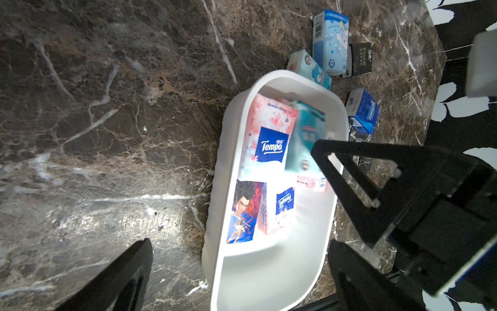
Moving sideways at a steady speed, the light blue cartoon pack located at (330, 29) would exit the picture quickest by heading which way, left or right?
Right
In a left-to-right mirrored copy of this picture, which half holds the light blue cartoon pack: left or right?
Left
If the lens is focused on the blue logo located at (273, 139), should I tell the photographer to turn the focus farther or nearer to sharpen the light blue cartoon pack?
Farther
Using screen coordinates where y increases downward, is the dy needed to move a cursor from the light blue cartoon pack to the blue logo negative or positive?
Positive
